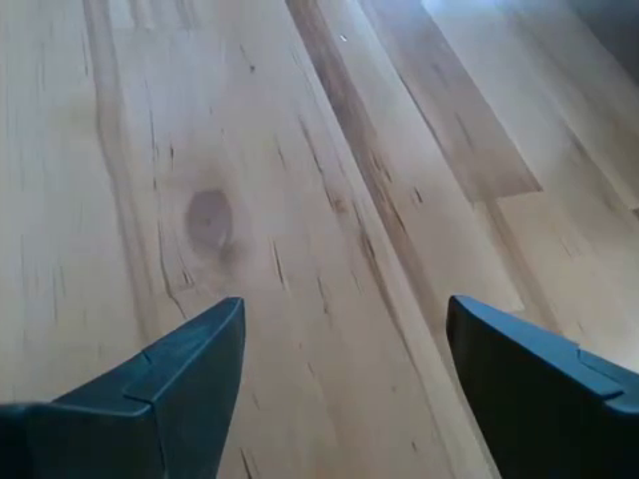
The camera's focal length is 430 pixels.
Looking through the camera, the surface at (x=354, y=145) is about 7.5 inches away.
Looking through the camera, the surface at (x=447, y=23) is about 10.1 inches away.
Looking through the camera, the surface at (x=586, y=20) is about 11.8 inches away.
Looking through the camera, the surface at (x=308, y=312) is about 5.8 inches away.
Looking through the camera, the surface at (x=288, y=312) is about 5.7 inches away.
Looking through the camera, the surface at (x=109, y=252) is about 5.6 inches away.
